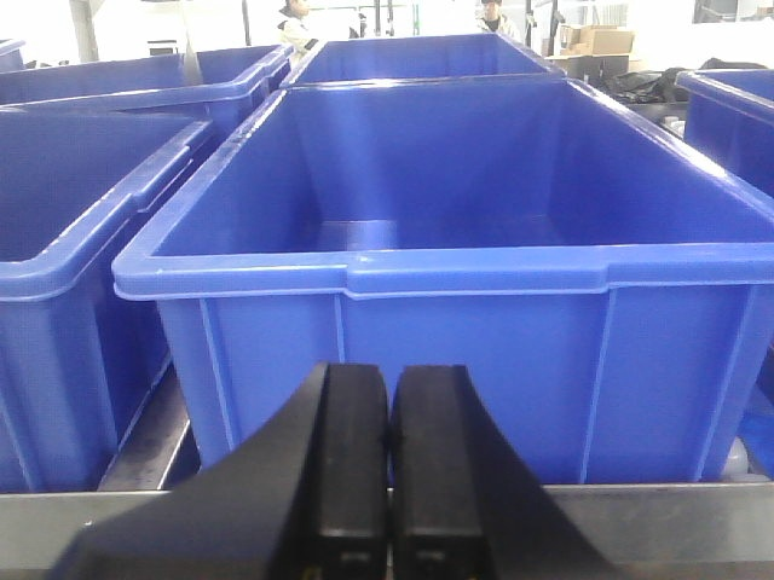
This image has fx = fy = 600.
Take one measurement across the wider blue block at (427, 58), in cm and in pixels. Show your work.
True size ≈ 33.9 cm
Endpoints: (299, 64), (535, 54)
Size in the image = √((535 - 299)² + (64 - 54)²) = 236 px
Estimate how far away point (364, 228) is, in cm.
73.4
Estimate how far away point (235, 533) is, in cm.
6.4
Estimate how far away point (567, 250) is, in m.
0.287
